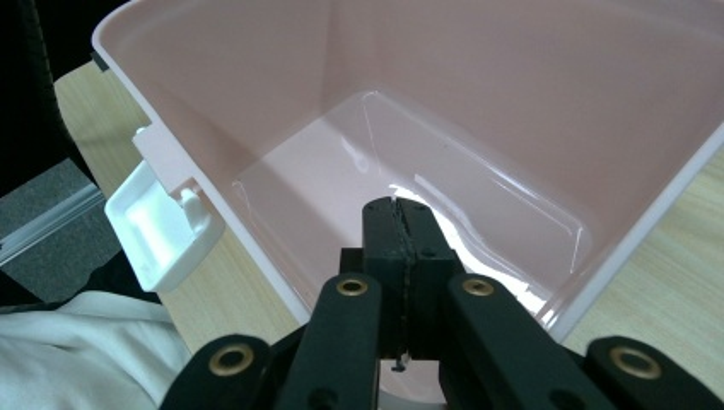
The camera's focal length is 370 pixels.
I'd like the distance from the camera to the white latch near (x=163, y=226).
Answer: Around 119 mm.
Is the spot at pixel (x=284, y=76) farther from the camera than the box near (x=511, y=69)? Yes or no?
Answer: Yes.
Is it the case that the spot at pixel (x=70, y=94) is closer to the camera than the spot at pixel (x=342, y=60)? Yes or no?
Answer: No.
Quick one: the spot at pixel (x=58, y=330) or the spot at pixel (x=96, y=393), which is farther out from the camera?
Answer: The spot at pixel (x=58, y=330) is deeper.
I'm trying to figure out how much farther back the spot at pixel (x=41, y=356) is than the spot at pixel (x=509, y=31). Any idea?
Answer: About 40 mm further away.
